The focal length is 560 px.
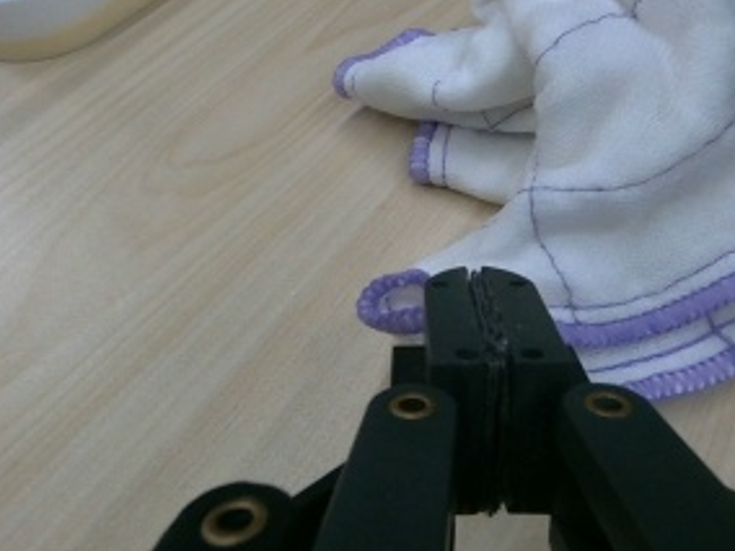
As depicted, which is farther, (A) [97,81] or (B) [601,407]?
(A) [97,81]

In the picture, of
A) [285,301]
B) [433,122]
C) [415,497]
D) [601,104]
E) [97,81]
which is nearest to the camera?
[415,497]

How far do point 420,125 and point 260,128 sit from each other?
0.185ft

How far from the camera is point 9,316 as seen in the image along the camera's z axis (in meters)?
0.171

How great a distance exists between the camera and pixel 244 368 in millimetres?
151

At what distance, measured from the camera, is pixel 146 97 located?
216 millimetres

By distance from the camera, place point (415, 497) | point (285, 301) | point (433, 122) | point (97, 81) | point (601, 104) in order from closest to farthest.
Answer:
point (415, 497), point (601, 104), point (285, 301), point (433, 122), point (97, 81)

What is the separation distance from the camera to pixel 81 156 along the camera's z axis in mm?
203

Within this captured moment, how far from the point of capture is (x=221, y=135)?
200 mm

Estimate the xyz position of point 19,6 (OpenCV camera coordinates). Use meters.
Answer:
(-0.125, -0.098, 0.218)

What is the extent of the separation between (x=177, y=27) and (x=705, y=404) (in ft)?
0.768

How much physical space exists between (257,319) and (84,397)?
47mm

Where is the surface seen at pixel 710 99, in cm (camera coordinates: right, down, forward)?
(7.8, -4.0, 11.9)

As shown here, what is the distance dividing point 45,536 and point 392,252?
10.8 cm

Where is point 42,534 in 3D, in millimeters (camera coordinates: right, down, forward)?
(-73, 59, 136)

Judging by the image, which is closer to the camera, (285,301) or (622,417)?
(622,417)

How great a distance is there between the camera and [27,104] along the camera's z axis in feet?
0.728

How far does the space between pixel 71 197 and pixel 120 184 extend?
16 millimetres

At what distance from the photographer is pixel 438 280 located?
106 millimetres

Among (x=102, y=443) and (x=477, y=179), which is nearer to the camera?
(x=102, y=443)

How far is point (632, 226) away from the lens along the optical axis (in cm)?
13.0

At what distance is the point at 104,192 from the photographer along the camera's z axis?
0.630ft
